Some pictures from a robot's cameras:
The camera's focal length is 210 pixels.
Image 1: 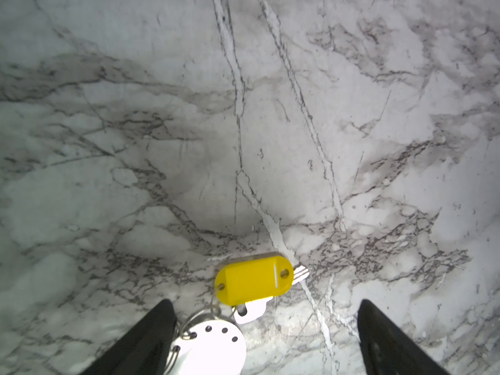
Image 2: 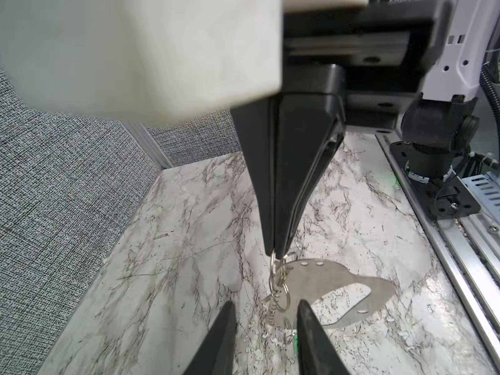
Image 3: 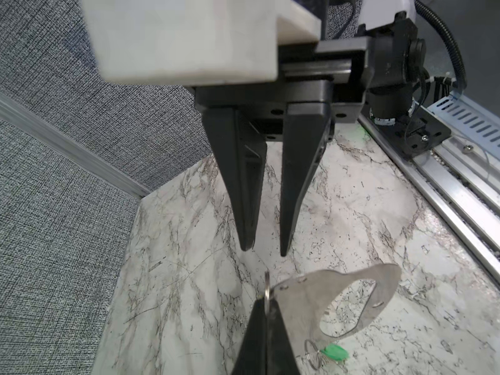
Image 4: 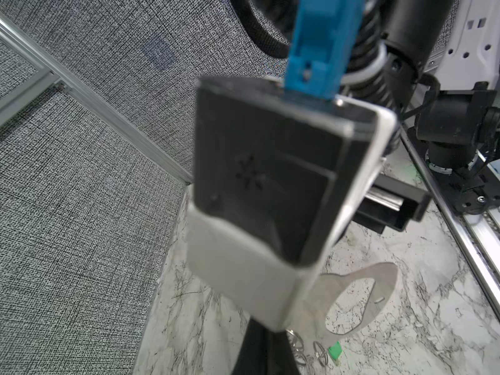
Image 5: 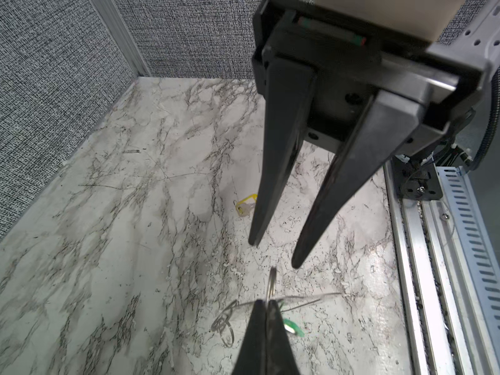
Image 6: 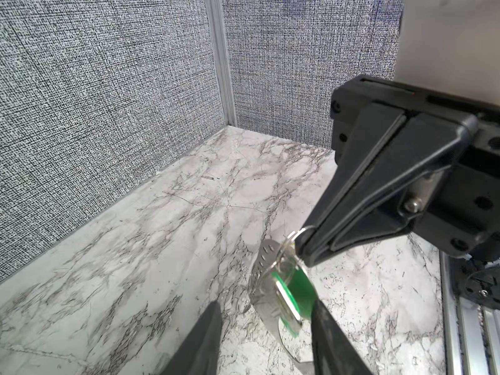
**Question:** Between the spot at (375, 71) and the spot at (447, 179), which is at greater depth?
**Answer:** The spot at (375, 71).

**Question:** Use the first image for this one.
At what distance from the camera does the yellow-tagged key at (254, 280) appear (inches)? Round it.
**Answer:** Roughly 5 in.

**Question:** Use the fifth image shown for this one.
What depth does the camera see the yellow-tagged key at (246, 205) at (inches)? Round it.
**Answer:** Roughly 15 in.

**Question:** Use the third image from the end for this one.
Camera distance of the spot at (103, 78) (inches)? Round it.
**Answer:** Roughly 25 in.

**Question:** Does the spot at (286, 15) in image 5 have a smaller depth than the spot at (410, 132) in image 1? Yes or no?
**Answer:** Yes.

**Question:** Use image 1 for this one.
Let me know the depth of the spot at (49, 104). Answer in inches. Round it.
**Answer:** Roughly 4 in.

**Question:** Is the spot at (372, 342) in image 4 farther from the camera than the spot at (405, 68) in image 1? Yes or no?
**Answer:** Yes.

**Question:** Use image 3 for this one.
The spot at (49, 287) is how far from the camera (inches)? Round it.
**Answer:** Roughly 20 in.

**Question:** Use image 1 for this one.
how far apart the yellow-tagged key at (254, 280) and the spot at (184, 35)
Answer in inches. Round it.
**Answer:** Roughly 5 in.

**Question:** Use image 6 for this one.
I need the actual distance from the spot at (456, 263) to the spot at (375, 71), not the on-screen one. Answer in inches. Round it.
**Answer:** Roughly 18 in.

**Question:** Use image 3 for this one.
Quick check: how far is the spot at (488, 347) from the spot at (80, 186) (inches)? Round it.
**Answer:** Roughly 35 in.

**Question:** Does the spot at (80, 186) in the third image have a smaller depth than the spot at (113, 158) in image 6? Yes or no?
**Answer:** No.

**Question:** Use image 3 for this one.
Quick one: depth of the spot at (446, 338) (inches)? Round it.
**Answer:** Roughly 8 in.

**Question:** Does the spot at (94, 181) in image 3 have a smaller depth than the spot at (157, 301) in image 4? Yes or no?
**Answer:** No.

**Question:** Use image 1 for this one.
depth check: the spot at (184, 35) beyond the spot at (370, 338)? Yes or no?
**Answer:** Yes.

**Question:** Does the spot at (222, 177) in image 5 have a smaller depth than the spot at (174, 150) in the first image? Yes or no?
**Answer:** No.

